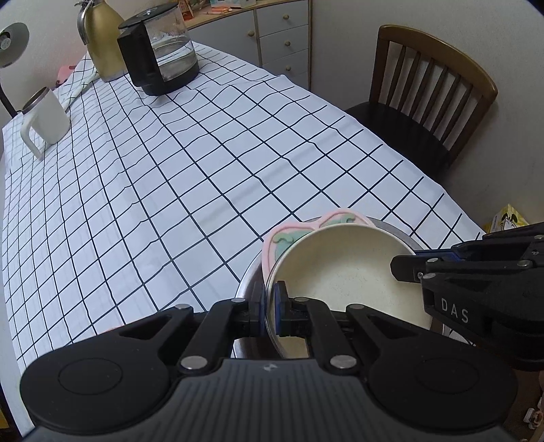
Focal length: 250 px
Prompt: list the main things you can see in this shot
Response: A black gripper, a cream bowl, a pink and green item, a grid-patterned table surface, a dark wooden chair, drawers and some kitchen containers.

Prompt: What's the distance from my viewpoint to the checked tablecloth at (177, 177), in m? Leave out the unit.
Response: 0.333

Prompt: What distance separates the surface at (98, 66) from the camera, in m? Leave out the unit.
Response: 0.491

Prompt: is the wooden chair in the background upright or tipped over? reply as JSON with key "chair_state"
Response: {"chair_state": "upright"}

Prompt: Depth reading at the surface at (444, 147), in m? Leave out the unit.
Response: 0.739

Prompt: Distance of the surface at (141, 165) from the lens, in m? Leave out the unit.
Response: 0.351

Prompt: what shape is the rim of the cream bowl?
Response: round

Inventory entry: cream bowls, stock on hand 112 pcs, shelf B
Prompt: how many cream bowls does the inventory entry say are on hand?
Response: The entry lists 112 pcs on hand.

